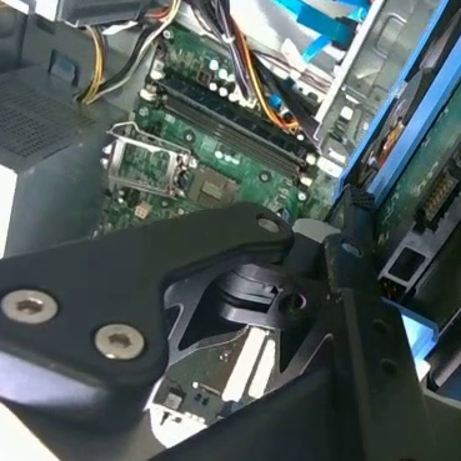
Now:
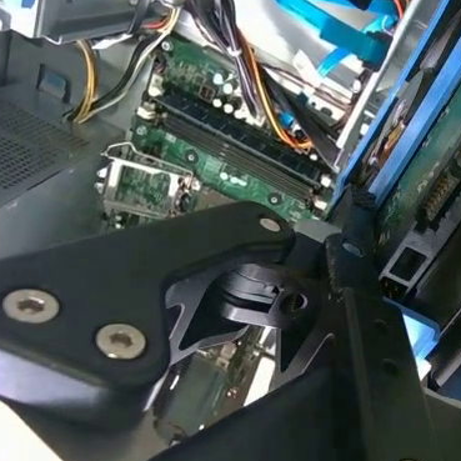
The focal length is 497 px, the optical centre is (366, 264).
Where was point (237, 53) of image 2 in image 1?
[231, 39]
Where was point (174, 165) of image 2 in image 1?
[173, 144]
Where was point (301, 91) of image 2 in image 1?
[288, 76]
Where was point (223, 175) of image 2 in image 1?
[217, 154]
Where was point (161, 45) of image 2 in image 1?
[163, 33]
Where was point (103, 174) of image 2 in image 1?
[108, 150]
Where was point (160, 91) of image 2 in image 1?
[161, 75]
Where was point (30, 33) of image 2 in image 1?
[52, 17]
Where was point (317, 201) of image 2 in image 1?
[304, 178]
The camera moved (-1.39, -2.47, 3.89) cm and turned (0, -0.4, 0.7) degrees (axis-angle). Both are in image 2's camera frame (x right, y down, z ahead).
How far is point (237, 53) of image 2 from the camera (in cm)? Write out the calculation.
In image 1: (231, 39)
Lens distortion: small
Corrected for the turn = (231, 39) rotated by (0, 0.4, -0.7) degrees = (232, 41)
Disparity in y = 41 - 53 = -12 px
Pixels from centre = 41 - 264 = -223 px
Depth = (focal length * move down - pixels from centre * move ahead) / disparity = (497 * (-2.47) - (-223) * 3.89) / (-12) = (-1227.59 - (-867.47)) / (-12) = -360.12 / (-12) = 30.0 cm
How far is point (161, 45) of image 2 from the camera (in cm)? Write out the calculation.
In image 1: (163, 33)
Lens distortion: small
Corrected for the turn = (163, 33) rotated by (0, 0.4, -0.7) degrees = (164, 36)
Disparity in y = 36 - 45 = -9 px, too small to triangulate
Depth by eye ~ 36.1 cm
